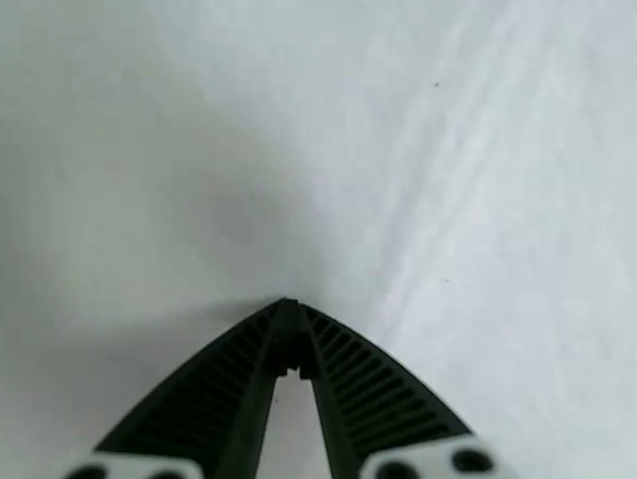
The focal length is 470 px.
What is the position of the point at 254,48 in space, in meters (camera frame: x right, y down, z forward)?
(-0.014, -0.043, 0.107)

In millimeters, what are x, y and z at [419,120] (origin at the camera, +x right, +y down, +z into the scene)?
(23, -27, 108)

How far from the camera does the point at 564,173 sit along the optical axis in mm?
109

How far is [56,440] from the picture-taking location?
0.470ft

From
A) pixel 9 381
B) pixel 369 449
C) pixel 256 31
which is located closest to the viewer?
pixel 369 449

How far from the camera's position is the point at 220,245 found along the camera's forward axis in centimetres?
12.1

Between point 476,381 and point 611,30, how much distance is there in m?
0.088

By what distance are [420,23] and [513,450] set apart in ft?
0.374

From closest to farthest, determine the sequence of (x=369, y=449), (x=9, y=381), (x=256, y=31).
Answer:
(x=369, y=449)
(x=256, y=31)
(x=9, y=381)

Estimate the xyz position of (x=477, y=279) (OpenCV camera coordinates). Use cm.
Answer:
(4.0, 1.0, 11.8)

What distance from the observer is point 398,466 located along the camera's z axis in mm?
74

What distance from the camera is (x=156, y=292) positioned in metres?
0.126

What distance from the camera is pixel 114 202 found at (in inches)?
4.72

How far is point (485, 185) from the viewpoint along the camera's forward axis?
11.1 centimetres

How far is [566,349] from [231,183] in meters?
0.095

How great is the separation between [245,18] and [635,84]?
0.086 meters

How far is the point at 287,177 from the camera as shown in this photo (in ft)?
0.376

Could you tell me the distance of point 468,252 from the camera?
0.116 meters

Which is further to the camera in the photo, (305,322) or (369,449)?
(305,322)

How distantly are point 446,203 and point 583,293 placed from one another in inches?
1.63

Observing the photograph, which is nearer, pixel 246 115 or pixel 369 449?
pixel 369 449

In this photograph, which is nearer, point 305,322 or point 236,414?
point 236,414

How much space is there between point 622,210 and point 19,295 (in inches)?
6.13
